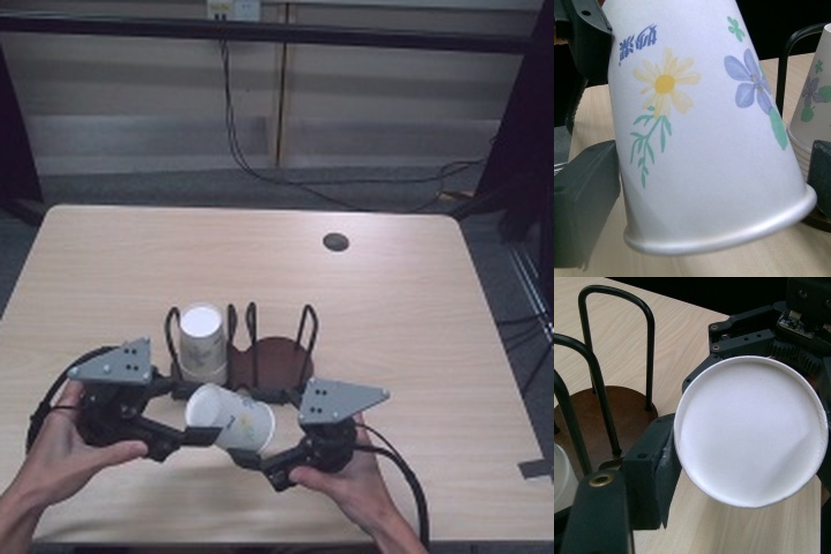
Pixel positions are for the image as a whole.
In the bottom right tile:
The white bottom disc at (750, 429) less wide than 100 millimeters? Yes
